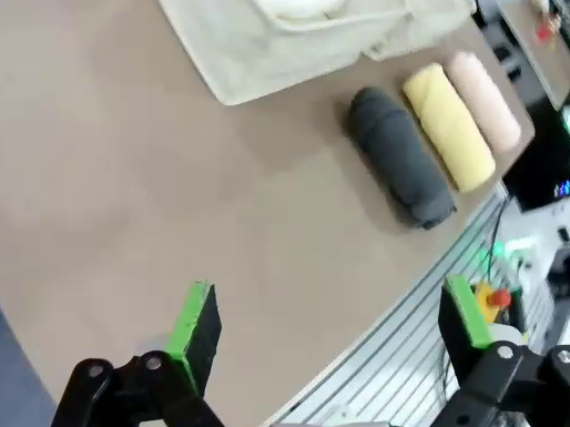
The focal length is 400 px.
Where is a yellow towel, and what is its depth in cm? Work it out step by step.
Location: (450, 128)
Endpoints: (418, 72), (482, 182)
Apparent size = sqrt((482 - 418)**2 + (182 - 72)**2) = 127 px
True size ~ 21.1 cm
Distance from the camera = focal length * true size / apparent size = 400 * 21.1 / 127 = 66.5 cm
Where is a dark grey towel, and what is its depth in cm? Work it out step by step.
Location: (384, 130)
Endpoints: (358, 92), (444, 218)
Apparent size = sqrt((444 - 358)**2 + (218 - 92)**2) = 153 px
True size ~ 20.8 cm
Distance from the camera = focal length * true size / apparent size = 400 * 20.8 / 153 = 54.4 cm
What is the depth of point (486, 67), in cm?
97.1
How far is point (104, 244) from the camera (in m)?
0.324
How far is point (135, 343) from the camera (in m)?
0.308
